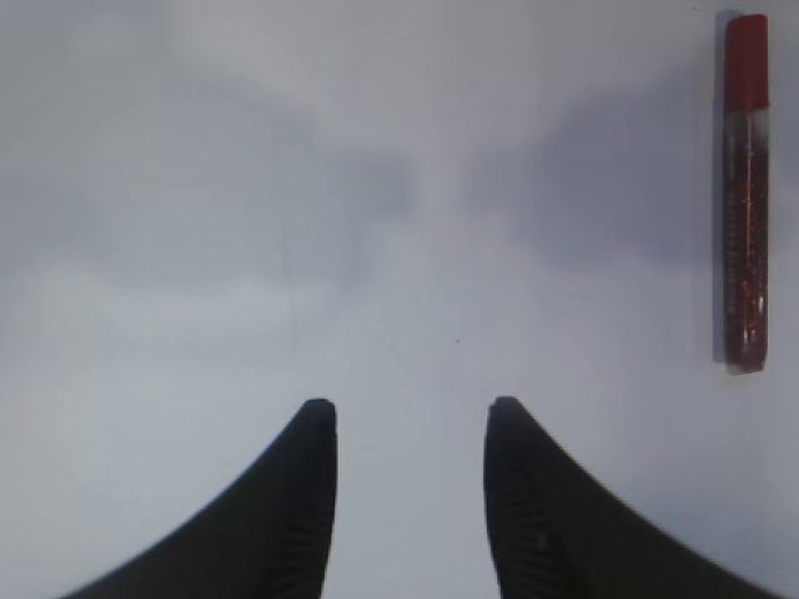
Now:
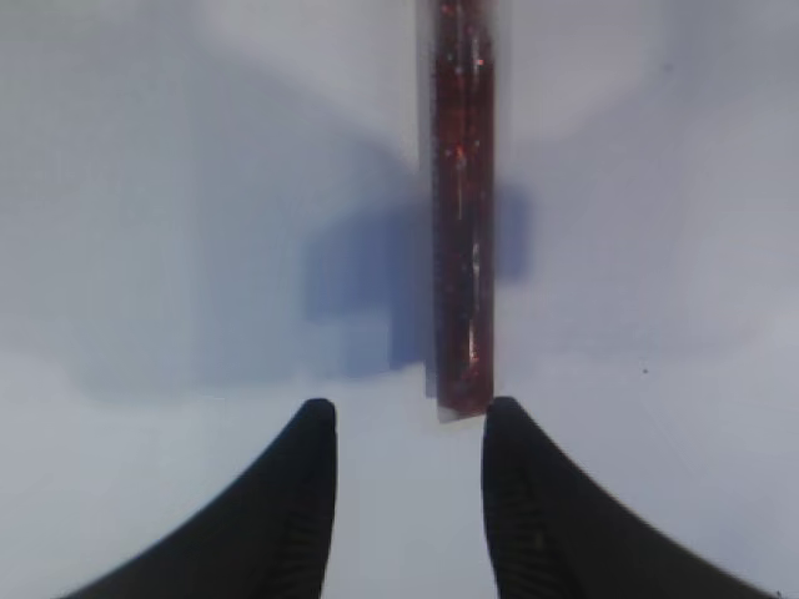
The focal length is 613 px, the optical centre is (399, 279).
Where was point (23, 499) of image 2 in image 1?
[466, 420]
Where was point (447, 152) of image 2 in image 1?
[739, 204]
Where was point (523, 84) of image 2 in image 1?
[778, 162]
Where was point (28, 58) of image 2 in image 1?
[501, 159]
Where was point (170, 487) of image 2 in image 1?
[552, 416]
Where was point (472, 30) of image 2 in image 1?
[755, 133]
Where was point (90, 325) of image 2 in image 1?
[516, 311]
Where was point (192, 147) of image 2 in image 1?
[583, 205]
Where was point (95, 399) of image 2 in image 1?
[514, 357]
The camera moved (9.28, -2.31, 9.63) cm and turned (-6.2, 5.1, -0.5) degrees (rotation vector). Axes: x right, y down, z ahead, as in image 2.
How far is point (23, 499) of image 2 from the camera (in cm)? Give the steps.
Same point in image 1: (466, 420)
Lens distortion: small
Corrected for the turn = (466, 420) rotated by (6.2, -5.1, 0.5) degrees = (409, 351)
Disparity in x = 409 − 23 = 386 px
Pixels from centre = 409 − 399 = 10 px
Depth = (focal length × move right − pixels from centre × move ahead) ÷ disparity = (613 × 9.28 − 10 × 9.63) ÷ 386 = (5688.64 − 96.3) ÷ 386 = 5592.34 ÷ 386 = 14.5 cm
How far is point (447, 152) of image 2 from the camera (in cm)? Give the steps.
Same point in image 1: (739, 204)
Lens distortion: small
Corrected for the turn = (739, 204) rotated by (6.2, -5.1, 0.5) degrees = (677, 143)
Disparity in x = 677 − 447 = 230 px
Pixels from centre = 677 − 399 = 278 px
Depth = (focal length × move right − pixels from centre × move ahead) ÷ disparity = (613 × 9.28 − 278 × 9.63) ÷ 230 = (5688.64 − 2677.14) ÷ 230 = 3011.5 ÷ 230 = 13.1 cm
